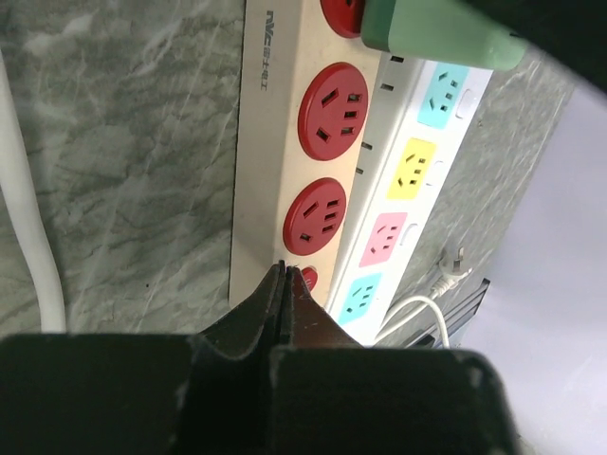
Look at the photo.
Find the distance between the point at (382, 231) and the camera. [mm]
The depth is 211 millimetres.
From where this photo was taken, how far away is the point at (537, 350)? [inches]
Close to 23.7 inches.
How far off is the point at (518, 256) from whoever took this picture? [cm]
Roughly 58.5 centimetres.
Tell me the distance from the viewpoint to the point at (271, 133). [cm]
Roughly 13.4 centimetres.
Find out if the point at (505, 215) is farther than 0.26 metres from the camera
yes
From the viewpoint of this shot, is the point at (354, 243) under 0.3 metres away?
yes
